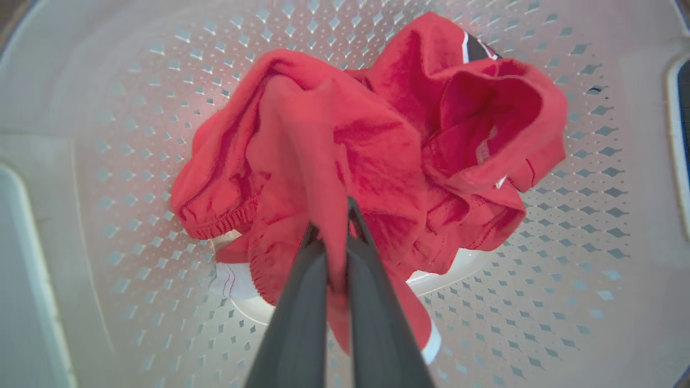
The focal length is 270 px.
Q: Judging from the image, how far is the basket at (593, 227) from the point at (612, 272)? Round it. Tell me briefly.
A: About 3 centimeters apart.
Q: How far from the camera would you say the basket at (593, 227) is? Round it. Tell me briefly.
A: About 17 centimeters from the camera.
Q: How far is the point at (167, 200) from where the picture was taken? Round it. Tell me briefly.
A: 15 centimeters, roughly.
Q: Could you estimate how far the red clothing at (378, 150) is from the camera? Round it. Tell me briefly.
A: 13 centimeters.
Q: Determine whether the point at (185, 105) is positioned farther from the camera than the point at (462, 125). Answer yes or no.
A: Yes.
